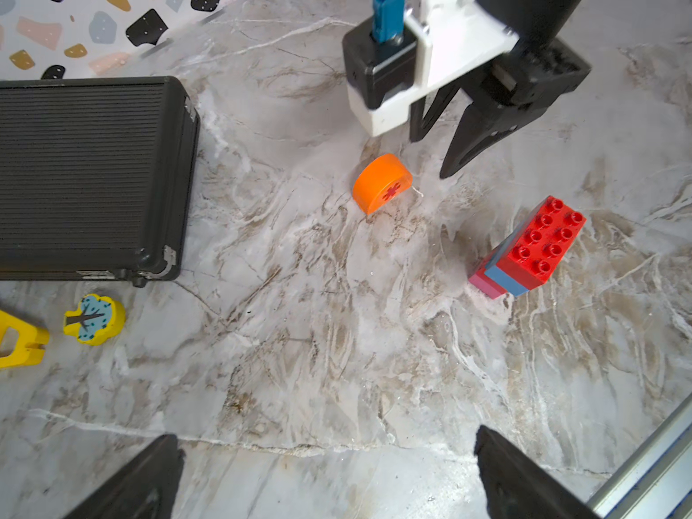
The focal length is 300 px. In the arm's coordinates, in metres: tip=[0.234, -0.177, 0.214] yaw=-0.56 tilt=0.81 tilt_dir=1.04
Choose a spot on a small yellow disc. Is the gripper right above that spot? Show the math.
Small yellow disc: at (93, 319)
Spot straight below the gripper: (334, 410)
Gap right in the picture ≈ -0.249 m
Gap up in the picture ≈ 0.082 m
Picture right, in the arm's axes = (cos(yaw), sin(yaw)) = (cos(-0.56), sin(-0.56)) = (0.847, -0.531)
Picture up, in the arm's axes = (-sin(yaw), cos(yaw)) = (0.531, 0.847)
Move = gap right × picture right + gap up × picture up = -0.249 × (0.847, -0.531) + 0.082 × (0.531, 0.847) = (-0.167, 0.202) m
Target = tip + move = (0.234, -0.177) + (-0.167, 0.202) = (0.067, 0.025) m
Distance to move = √((-0.167)² + 0.202²) = 0.262 m
Lined up (within 0.02 m)? 0.262 ≥ 0.02, so no
